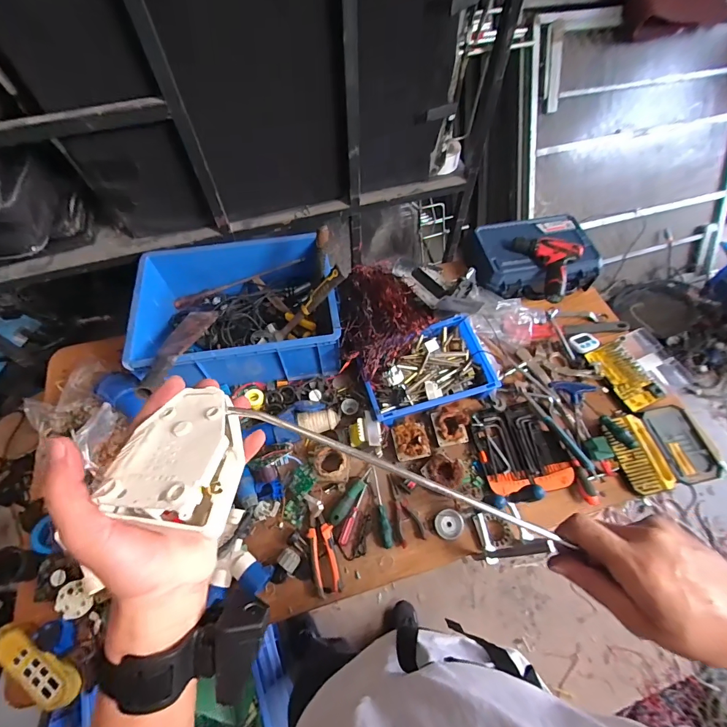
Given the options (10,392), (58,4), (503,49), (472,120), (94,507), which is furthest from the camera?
(10,392)

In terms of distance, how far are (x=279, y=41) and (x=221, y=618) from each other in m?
0.965

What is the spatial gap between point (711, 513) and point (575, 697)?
123.5 cm

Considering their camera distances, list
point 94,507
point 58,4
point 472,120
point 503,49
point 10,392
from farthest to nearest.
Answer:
point 10,392
point 472,120
point 503,49
point 58,4
point 94,507

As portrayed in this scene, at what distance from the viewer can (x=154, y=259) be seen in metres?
1.005

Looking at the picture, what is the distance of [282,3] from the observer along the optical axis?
710 mm

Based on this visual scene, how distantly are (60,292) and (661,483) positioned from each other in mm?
2321

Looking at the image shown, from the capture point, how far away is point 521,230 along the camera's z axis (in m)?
1.163

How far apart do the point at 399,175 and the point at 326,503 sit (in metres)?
0.919

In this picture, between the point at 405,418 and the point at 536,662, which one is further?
the point at 536,662

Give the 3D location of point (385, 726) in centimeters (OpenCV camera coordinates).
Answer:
(2.2, 35.7, 35.7)

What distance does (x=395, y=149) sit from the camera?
102.9cm

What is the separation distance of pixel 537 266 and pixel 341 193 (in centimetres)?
60.3

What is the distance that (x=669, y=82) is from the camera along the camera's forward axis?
5.716 ft

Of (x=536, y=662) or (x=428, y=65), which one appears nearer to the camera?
(x=428, y=65)

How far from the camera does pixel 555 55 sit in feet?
4.976

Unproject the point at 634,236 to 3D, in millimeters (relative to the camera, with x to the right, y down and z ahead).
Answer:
(1526, -713, 2098)

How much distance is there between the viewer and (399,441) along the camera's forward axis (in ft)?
2.862

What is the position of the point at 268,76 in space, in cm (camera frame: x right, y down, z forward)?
(-20.1, -60.8, 79.8)

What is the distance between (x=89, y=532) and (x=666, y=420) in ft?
3.877

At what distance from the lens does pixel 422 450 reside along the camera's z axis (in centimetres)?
86.4

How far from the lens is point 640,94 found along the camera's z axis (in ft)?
5.683

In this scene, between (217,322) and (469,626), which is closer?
(217,322)
